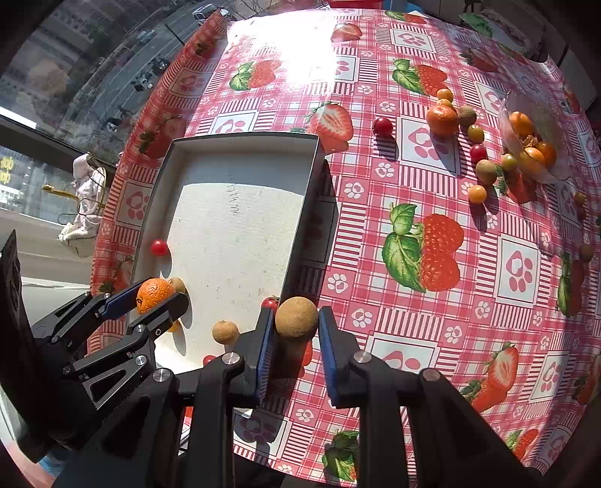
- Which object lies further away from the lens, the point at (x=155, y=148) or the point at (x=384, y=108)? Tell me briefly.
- The point at (x=155, y=148), I'd say.
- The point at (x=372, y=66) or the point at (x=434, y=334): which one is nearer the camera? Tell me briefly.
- Closer: the point at (x=434, y=334)
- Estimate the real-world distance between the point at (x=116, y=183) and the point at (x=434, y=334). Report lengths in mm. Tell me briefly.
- Roughly 436 millimeters in a straight line.
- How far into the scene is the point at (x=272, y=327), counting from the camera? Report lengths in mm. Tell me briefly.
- I'd say 109 millimeters.
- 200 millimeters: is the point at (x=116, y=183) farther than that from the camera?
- yes
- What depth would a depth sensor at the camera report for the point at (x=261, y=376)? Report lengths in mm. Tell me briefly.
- The point at (x=261, y=376) sits about 72 millimeters away.
